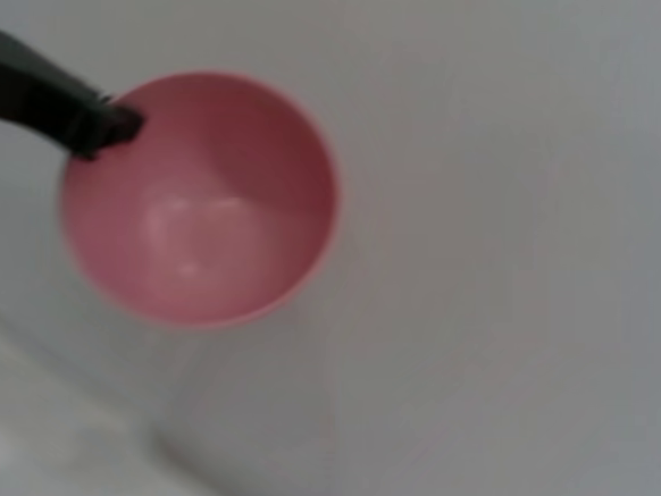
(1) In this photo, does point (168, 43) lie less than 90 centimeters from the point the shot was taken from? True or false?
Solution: true
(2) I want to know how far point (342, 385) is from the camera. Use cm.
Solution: 48.3 centimeters
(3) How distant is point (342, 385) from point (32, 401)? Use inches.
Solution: 9.6 inches
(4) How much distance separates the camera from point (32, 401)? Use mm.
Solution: 532 millimeters
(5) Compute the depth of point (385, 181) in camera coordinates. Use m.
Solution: 0.448 meters
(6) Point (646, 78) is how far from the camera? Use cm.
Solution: 38.3 centimeters
